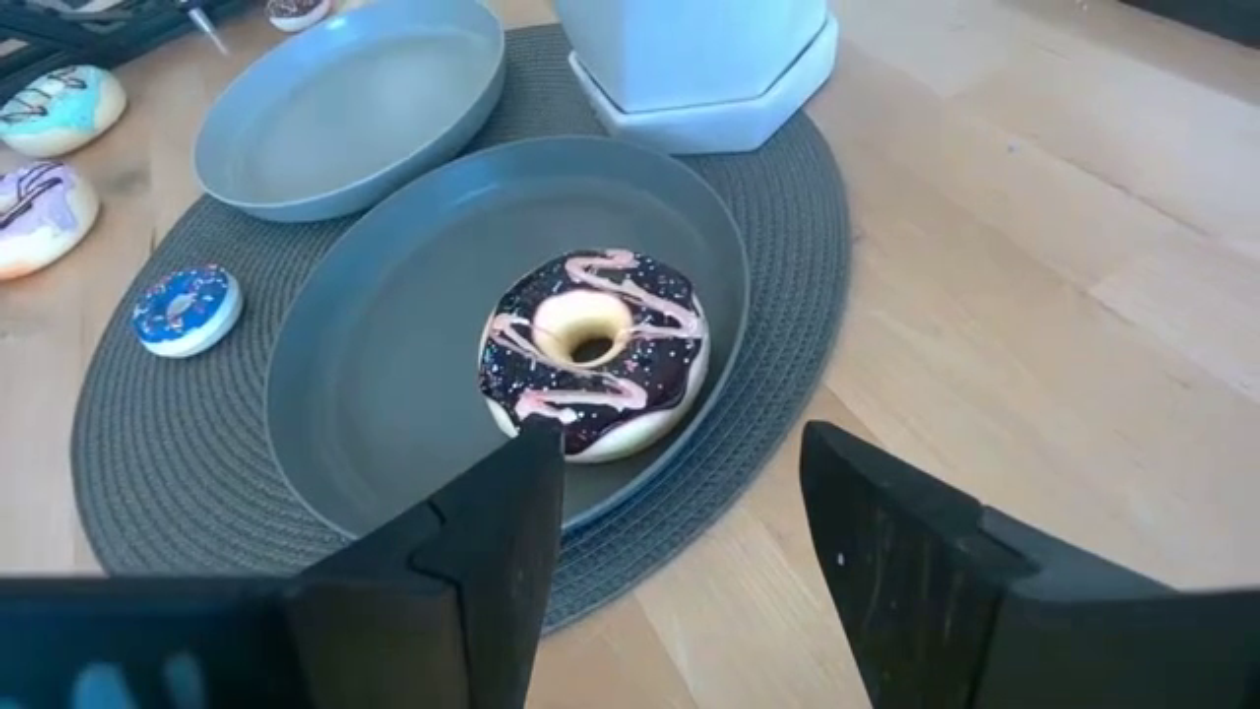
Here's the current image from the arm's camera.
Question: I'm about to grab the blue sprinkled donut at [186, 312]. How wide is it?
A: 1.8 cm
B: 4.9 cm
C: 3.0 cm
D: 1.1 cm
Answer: B

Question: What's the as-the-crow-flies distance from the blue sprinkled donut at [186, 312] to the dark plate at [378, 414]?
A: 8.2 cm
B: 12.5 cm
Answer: B

